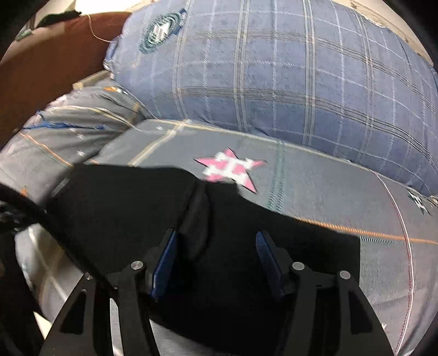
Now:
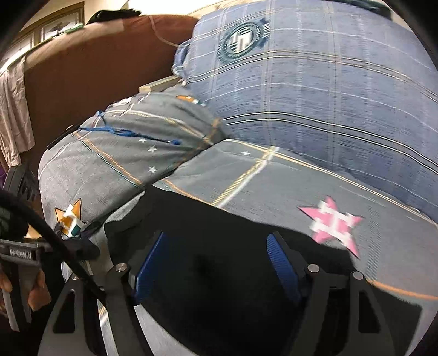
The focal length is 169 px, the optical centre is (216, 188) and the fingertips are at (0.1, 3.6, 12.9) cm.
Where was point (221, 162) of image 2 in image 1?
[136, 138]
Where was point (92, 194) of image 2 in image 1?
[34, 181]
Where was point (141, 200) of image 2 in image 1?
[69, 175]
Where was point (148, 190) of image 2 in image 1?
[74, 167]
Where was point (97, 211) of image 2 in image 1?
[38, 194]
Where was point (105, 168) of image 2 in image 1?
[43, 157]
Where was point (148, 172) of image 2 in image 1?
[77, 155]
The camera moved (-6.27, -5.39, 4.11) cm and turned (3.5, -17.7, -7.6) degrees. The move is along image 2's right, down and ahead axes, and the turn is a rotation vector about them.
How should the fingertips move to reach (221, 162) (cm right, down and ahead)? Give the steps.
Same point in image 1: (136, 138)
Lens distortion: too large to triangulate
Depth: about 34.5 cm
Right of the camera = (x - centre x) * depth / focal length = (221 - 216) * 34.5 / 169 = 1.0 cm
Down from the camera = (y - centre y) * depth / focal length = (162 - 188) * 34.5 / 169 = -5.3 cm
From the fingertips = (right, down, depth) - fingertips = (1.0, -5.3, 34.5) - (0.1, 3.6, 12.9) = (0.9, -8.9, 21.6) cm
Between the fingers? no
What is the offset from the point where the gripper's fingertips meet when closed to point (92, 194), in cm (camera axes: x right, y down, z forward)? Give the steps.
Same point in image 1: (34, 181)
Lens distortion: too large to triangulate
Depth: about 24.1 cm
Right of the camera: about -21.9 cm
Down from the camera: about 1.0 cm
From the fingertips = (right, down, depth) - fingertips = (-21.9, 1.0, 24.1) - (0.1, 3.6, 12.9) = (-22.0, -2.6, 11.2) cm
Between the fingers? no
